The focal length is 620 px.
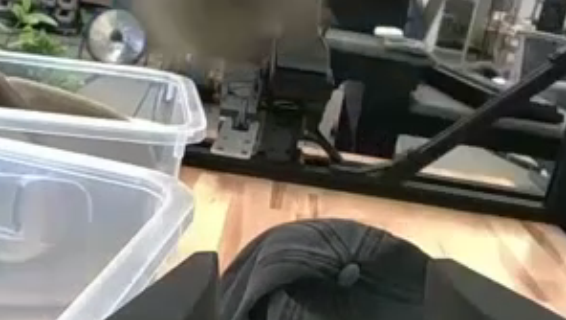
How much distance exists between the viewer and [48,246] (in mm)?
371

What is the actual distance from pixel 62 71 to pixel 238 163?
1.235ft

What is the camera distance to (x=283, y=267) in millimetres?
391

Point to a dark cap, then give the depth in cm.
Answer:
(326, 311), 37.7 cm

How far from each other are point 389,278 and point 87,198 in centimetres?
20.4

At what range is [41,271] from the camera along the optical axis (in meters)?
0.378

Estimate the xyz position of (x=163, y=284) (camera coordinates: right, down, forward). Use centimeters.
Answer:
(-1.7, 1.8, 9.0)

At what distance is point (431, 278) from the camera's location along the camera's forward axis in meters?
0.103

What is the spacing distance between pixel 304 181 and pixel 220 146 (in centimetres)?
13.0

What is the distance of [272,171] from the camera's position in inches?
34.14

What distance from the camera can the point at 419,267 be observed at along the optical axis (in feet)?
1.445

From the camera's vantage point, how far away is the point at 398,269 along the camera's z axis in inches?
16.84

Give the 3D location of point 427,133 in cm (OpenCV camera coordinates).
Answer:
(30.1, -5.5, 130.0)

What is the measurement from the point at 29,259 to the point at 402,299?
9.45 inches

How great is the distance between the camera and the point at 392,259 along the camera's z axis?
1.415 ft
